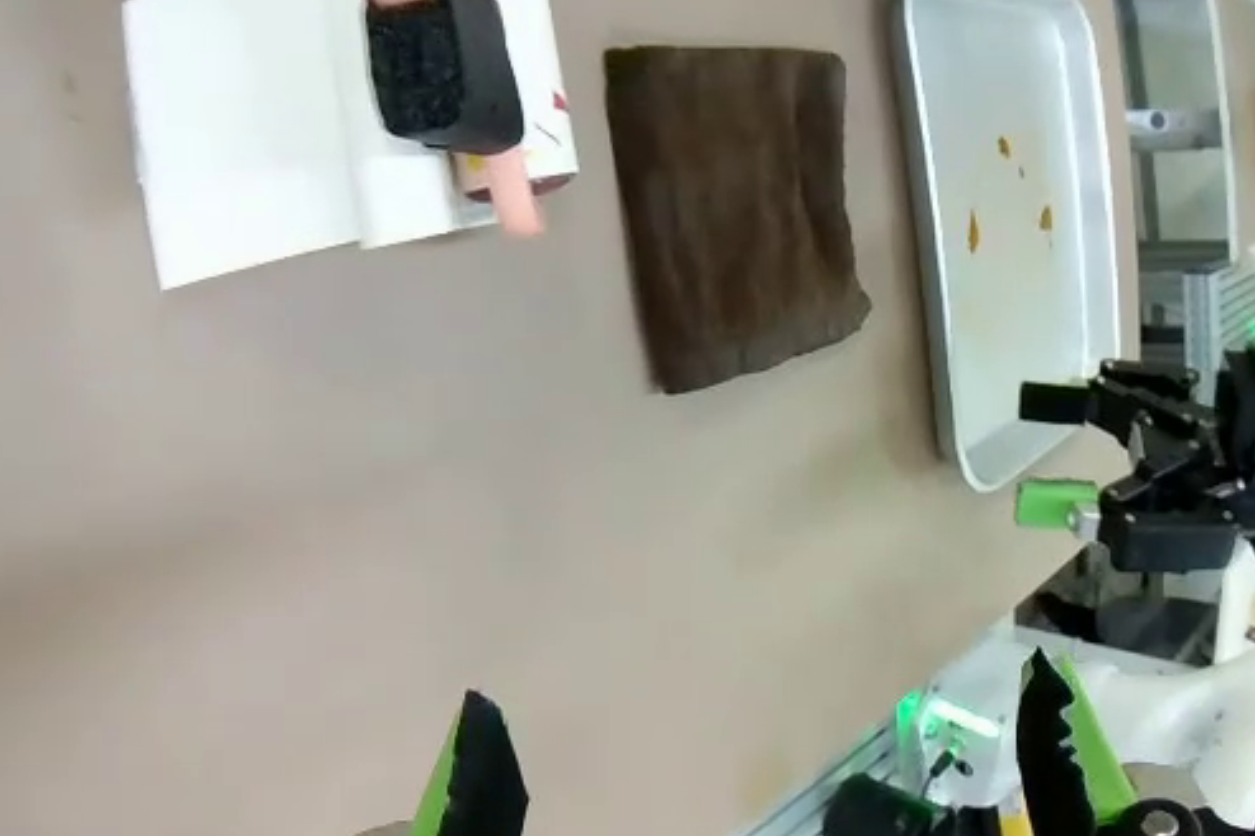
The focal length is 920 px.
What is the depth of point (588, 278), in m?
0.396
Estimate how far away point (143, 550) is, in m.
0.272
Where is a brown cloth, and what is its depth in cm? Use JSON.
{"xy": [727, 138], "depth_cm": 43.3}
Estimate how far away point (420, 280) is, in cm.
33.8
